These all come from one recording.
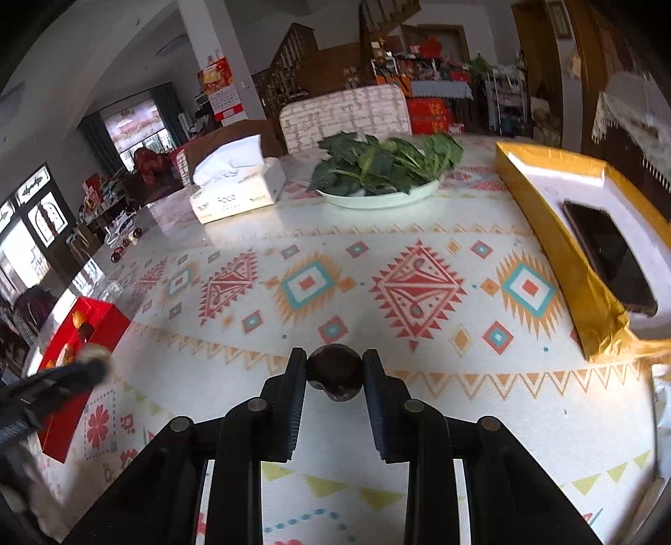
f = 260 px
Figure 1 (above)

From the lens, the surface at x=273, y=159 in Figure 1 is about 36.2 cm away.
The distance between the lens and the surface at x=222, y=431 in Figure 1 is 6.3 cm.
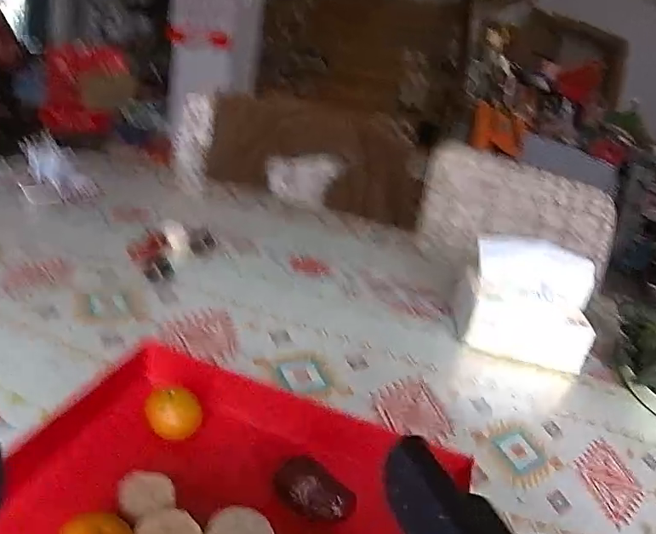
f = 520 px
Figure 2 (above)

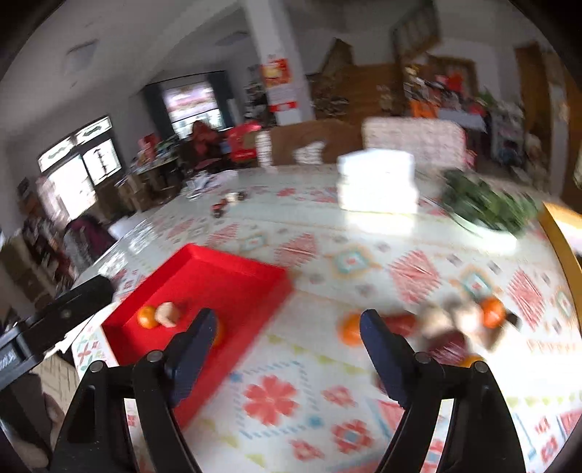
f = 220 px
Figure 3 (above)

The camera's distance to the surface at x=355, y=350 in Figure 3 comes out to 19.9 cm.
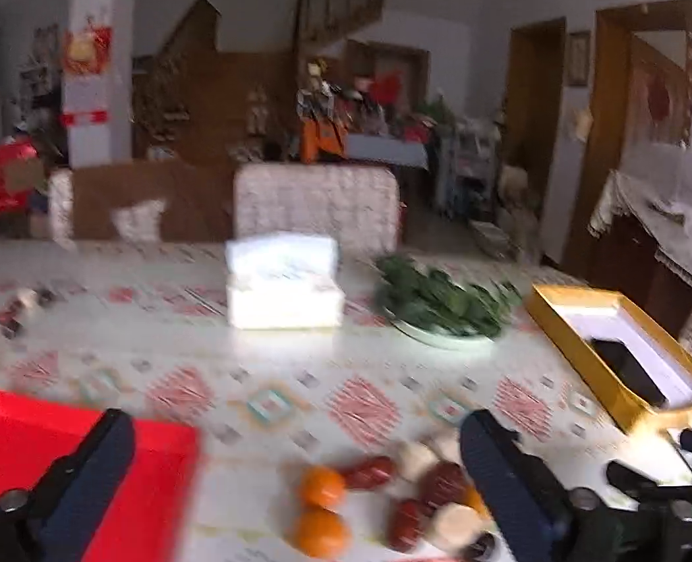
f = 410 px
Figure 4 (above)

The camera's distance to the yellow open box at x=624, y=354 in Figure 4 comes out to 50.1 cm.
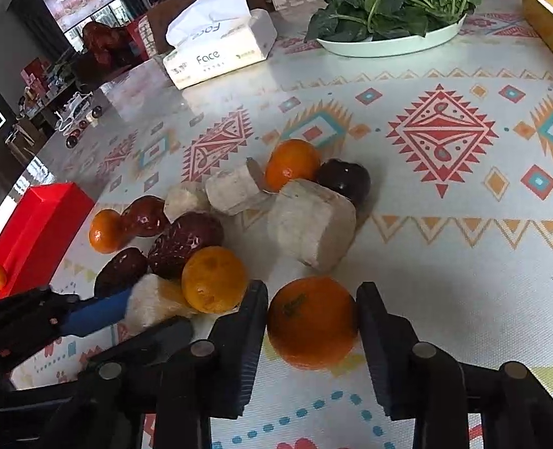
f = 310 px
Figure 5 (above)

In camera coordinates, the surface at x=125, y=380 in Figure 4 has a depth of 37.2 cm.
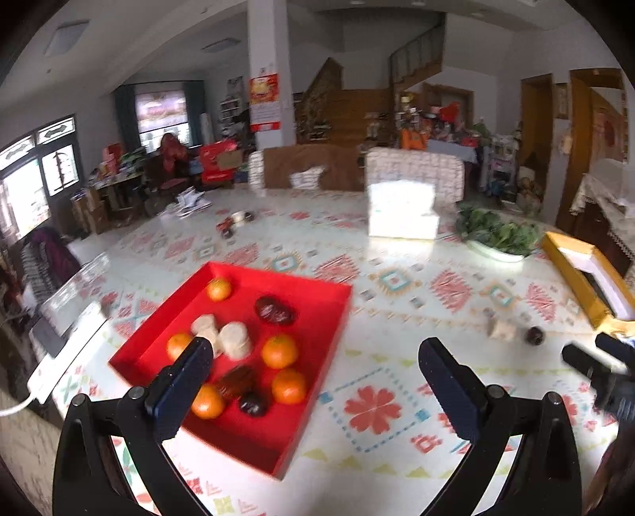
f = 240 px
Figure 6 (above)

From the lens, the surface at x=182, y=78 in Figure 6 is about 420.7 cm away.
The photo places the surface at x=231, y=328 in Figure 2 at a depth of 44.2 cm.
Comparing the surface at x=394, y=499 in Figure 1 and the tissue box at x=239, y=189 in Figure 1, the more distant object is the tissue box at x=239, y=189 in Figure 1.
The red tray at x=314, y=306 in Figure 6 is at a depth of 31.7 cm.
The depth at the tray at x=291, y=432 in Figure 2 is 32.7 cm.
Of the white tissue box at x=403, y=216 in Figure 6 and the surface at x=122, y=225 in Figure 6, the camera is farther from the surface at x=122, y=225 in Figure 6.
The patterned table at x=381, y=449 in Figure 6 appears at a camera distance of 16.3 cm.
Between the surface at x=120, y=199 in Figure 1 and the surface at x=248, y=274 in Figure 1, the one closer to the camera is the surface at x=248, y=274 in Figure 1.
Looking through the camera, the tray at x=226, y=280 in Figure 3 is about 32.6 cm away.
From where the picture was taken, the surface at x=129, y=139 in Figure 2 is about 251.5 cm away.
